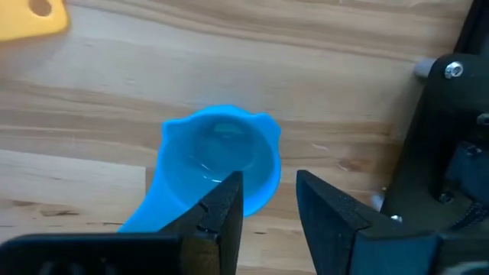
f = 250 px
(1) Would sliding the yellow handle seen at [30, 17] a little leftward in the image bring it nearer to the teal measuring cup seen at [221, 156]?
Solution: no
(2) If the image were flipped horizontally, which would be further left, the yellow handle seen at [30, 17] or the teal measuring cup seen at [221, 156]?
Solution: the teal measuring cup
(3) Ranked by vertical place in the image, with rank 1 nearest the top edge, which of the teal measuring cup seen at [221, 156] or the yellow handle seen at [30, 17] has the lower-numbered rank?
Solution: the yellow handle
